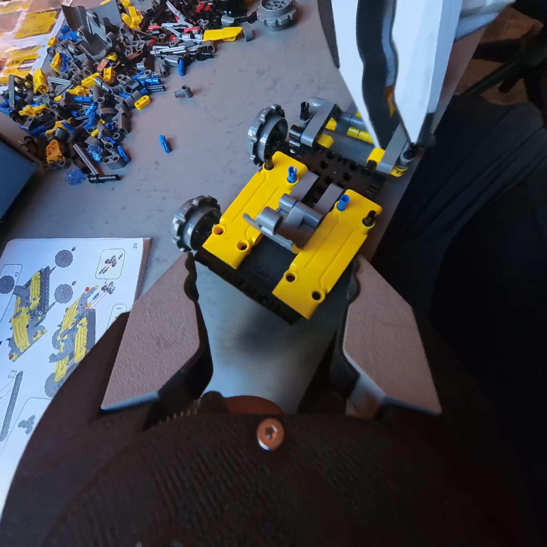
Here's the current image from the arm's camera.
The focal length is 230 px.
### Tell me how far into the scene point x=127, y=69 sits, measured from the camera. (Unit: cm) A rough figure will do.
23 centimeters

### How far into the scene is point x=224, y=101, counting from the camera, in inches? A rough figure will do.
8 inches

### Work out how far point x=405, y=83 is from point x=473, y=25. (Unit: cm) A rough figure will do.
4 centimeters

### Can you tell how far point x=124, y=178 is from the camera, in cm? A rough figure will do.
20 centimeters

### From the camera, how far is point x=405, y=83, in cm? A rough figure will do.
11 centimeters

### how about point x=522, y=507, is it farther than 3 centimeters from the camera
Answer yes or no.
yes

